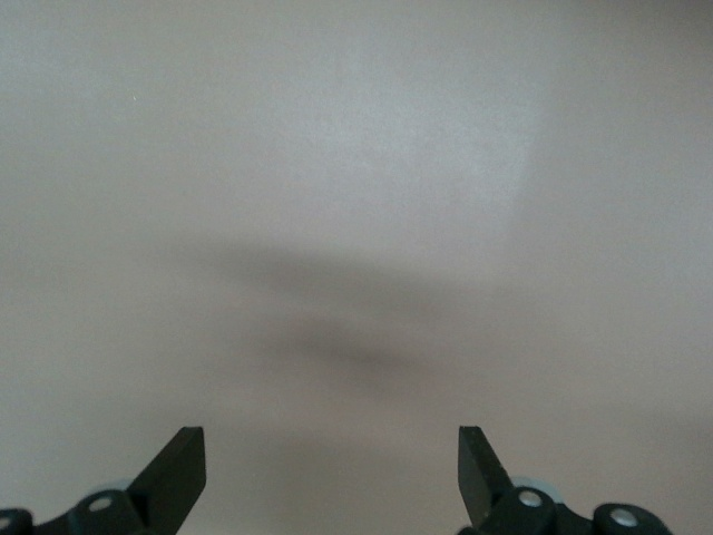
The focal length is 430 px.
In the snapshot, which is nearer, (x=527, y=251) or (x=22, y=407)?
(x=527, y=251)

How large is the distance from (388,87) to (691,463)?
0.503 m

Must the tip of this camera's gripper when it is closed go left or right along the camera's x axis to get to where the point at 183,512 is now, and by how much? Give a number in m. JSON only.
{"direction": "left", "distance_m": 0.045}

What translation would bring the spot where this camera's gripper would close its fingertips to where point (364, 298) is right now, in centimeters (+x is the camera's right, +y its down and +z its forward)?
(1.5, -3.6, 27.4)

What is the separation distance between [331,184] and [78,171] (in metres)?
0.252

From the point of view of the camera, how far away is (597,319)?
43.6cm

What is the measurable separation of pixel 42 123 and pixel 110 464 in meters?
0.366

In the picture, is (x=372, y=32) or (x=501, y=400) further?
(x=501, y=400)

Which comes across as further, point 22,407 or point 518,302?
point 22,407

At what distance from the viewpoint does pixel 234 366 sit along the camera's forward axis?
0.454 meters

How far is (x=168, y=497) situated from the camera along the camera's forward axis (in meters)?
0.123

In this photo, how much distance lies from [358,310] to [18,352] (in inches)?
14.45

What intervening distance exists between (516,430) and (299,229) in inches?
12.27

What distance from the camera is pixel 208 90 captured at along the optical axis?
409 millimetres

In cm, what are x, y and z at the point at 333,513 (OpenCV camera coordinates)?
(-2.9, 26.9, 48.0)

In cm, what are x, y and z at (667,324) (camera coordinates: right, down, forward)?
(31.3, 5.3, 43.5)

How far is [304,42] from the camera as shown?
1.311ft

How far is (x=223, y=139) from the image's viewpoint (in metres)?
0.416

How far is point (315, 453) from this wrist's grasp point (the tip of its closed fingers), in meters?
0.334

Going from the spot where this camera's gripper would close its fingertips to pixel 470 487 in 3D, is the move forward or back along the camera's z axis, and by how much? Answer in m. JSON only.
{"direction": "back", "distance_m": 0.031}

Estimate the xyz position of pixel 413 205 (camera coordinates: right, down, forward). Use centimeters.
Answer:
(5.3, -6.5, 42.2)

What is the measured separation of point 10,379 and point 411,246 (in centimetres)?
45.3

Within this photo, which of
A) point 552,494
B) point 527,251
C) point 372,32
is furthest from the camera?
point 552,494

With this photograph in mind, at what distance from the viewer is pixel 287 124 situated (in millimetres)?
412

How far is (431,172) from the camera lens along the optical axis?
41.6 centimetres

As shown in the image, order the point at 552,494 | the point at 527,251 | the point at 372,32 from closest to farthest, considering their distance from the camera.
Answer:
the point at 372,32 → the point at 527,251 → the point at 552,494

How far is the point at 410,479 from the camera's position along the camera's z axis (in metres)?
0.470
